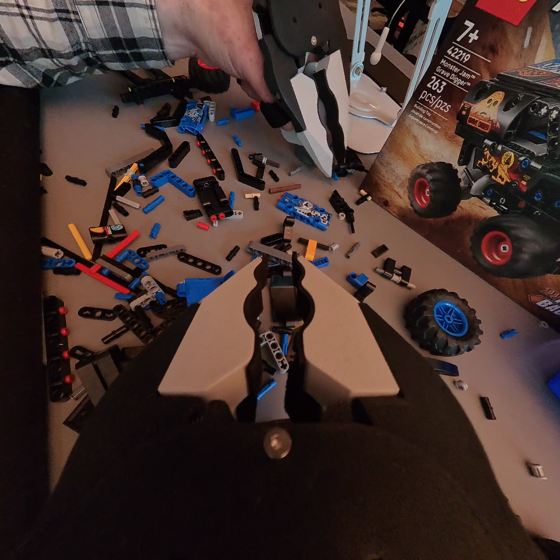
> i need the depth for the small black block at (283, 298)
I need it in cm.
19.9cm.
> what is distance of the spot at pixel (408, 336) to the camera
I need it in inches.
Roughly 8.2in from the viewpoint.
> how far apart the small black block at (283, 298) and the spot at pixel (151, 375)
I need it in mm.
It's about 139mm.
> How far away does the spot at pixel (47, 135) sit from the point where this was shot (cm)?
Estimated at 23.8cm.
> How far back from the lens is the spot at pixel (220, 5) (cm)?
Its depth is about 19.2cm.
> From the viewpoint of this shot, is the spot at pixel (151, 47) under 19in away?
yep
